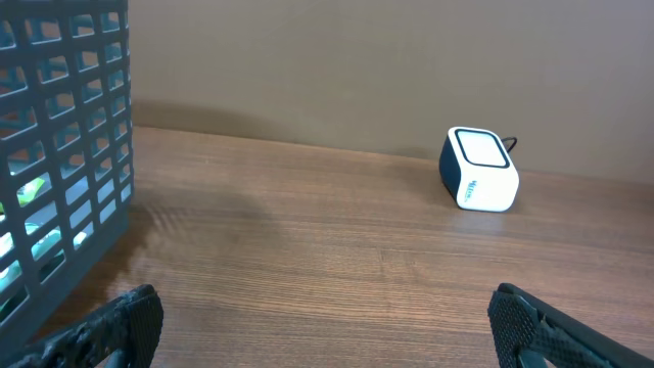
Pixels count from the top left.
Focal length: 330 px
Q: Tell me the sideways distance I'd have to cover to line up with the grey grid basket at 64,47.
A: left: 17.2 centimetres
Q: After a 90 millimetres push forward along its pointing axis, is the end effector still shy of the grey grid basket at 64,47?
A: yes
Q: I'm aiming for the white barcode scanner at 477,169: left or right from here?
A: right
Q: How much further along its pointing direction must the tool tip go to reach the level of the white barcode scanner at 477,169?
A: approx. 36.5 centimetres
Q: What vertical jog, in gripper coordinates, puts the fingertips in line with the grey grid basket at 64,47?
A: up: 5.9 centimetres
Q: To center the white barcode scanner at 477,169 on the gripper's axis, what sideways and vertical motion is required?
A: right: 21.4 centimetres, then down: 11.5 centimetres
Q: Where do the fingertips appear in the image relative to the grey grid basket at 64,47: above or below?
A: below
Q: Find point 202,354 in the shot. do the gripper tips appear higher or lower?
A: higher
